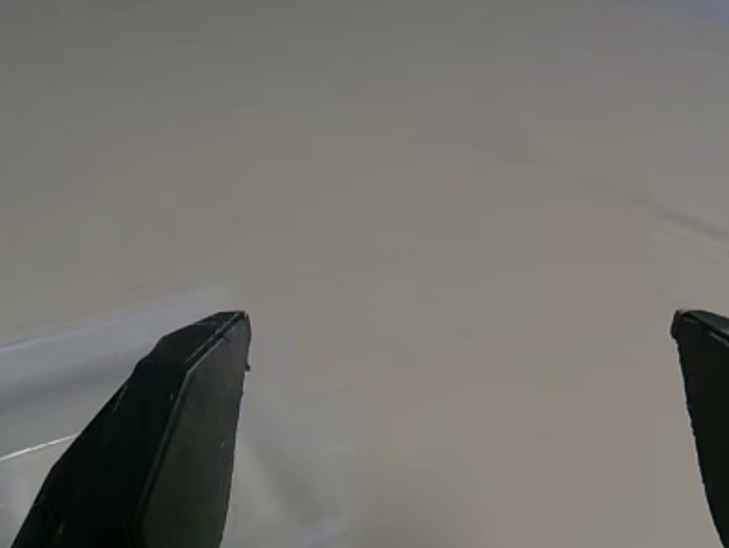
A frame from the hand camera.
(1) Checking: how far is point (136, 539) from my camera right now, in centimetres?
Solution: 7.8 cm
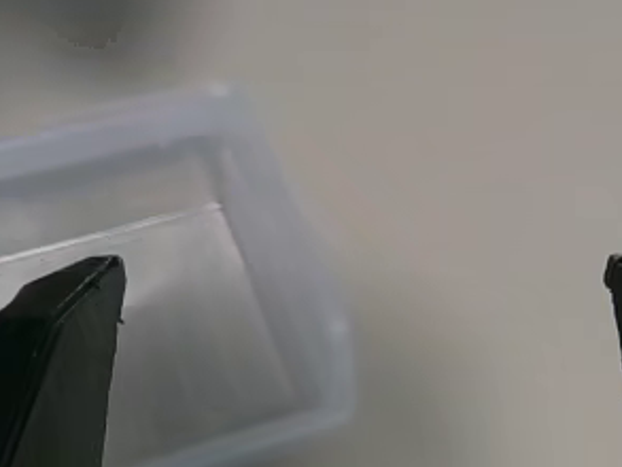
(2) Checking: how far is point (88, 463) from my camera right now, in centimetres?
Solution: 10.3 cm
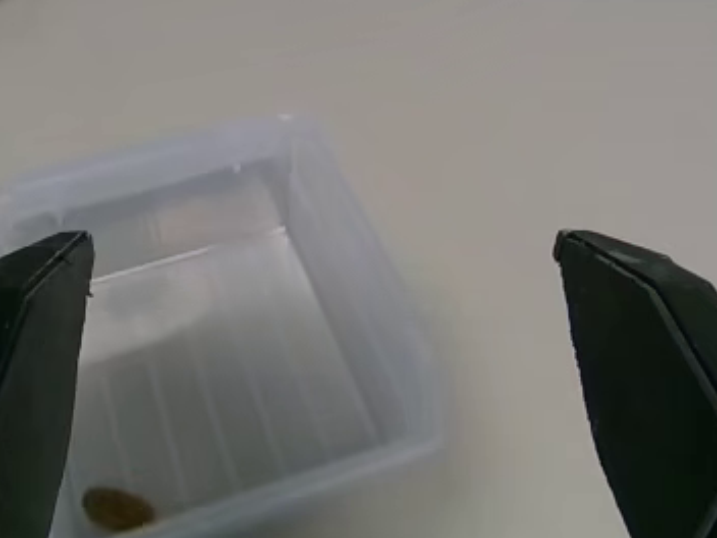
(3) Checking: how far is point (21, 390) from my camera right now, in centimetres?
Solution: 8.7 cm
